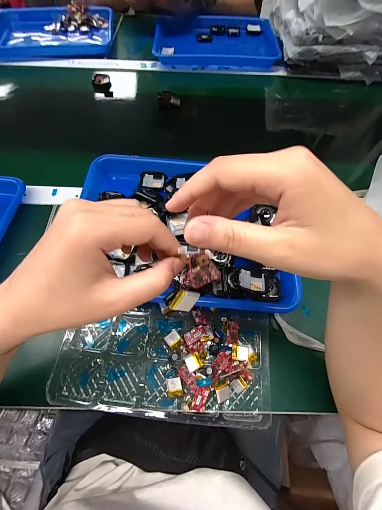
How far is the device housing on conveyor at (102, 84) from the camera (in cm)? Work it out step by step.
Opposite edges: (105, 73), (105, 97)
True size ≈ 5.8 cm
Size in the image = 97 − 73 = 24 px
Focal length ≈ 230 px
Distance from the camera = focal length × true size ÷ size in the image = 230 × 5.8 ÷ 24 = 55.6 cm
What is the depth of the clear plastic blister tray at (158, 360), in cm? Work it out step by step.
Opposite edges: (56, 359), (270, 375)
True size ≈ 27.0 cm
Size in the image = √((270 − 56)² + (375 − 359)²) = 215 px
Distance from the camera = focal length × true size ÷ size in the image = 230 × 27.0 ÷ 215 = 28.9 cm
